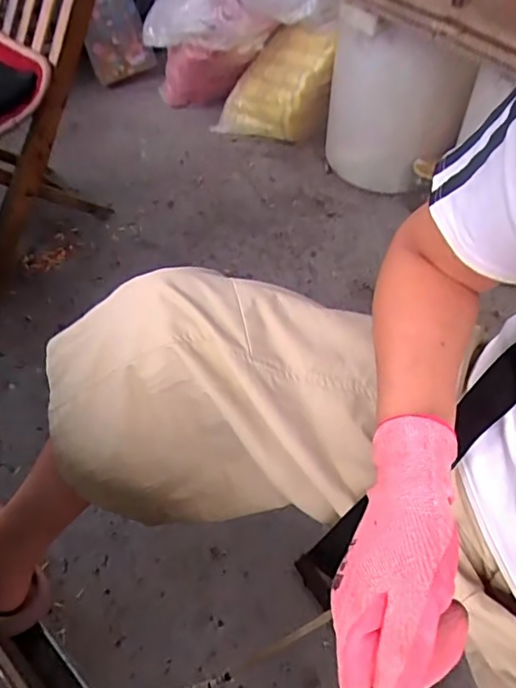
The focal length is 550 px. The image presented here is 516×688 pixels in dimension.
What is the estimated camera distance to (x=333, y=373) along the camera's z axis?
492mm

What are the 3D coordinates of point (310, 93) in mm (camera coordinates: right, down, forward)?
(133, -628, 1379)

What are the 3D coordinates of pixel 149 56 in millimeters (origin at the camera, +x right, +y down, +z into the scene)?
(-287, -760, 1453)

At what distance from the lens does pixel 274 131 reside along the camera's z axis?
143.3cm

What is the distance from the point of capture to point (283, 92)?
4.548 ft

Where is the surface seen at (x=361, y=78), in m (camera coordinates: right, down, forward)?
(0.217, -0.555, 1.150)

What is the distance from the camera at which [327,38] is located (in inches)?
51.65

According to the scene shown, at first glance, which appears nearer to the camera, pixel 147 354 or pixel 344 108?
pixel 147 354

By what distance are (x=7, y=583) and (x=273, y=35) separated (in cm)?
126.9

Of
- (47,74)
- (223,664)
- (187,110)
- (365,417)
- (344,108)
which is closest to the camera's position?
(365,417)

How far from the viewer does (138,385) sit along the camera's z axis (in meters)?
0.516

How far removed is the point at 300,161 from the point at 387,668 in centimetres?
141.0

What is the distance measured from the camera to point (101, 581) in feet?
2.762

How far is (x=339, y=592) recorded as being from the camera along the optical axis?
0.280 meters

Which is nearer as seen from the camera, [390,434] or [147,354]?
[390,434]

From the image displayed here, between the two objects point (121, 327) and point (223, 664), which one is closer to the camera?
point (121, 327)

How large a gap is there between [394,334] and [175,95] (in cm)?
131.2

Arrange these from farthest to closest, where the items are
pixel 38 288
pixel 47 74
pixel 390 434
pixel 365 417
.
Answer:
pixel 38 288 → pixel 47 74 → pixel 365 417 → pixel 390 434

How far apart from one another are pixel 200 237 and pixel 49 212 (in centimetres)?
32.8

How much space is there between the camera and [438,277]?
394 mm

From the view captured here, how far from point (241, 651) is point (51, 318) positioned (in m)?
0.732

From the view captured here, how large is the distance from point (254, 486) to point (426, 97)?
99.3 cm

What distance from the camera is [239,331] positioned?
1.624 feet
